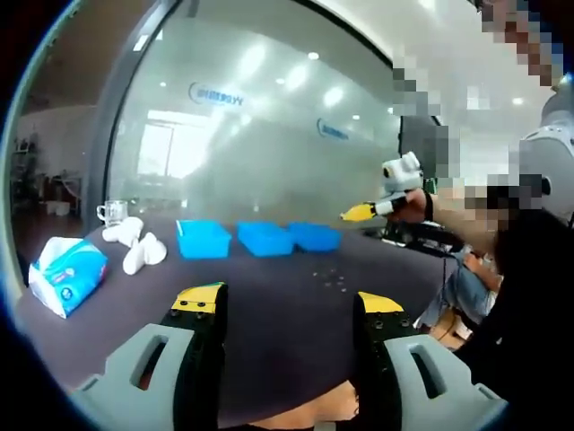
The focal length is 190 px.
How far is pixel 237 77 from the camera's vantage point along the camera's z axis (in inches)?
25.72

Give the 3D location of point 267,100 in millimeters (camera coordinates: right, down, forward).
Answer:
(-109, -489, 750)

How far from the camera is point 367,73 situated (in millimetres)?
1065

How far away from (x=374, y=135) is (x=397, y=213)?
1.04 m

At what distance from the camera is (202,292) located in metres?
0.09

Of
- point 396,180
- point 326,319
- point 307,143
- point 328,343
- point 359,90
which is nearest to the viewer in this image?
point 328,343

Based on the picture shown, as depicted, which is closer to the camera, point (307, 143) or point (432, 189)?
point (307, 143)

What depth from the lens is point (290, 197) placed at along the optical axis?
2.972 feet

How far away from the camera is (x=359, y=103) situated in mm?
1058

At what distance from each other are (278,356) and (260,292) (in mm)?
143

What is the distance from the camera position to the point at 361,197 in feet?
3.92

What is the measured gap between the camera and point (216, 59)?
1.908 ft

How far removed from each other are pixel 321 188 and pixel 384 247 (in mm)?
457

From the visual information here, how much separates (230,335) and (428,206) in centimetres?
42.3

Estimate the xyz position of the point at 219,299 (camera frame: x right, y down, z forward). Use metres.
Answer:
(-0.040, 0.049, 0.090)

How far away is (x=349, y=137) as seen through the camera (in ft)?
3.46

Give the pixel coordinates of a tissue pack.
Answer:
(63, 274)

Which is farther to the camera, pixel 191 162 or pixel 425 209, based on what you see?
pixel 191 162
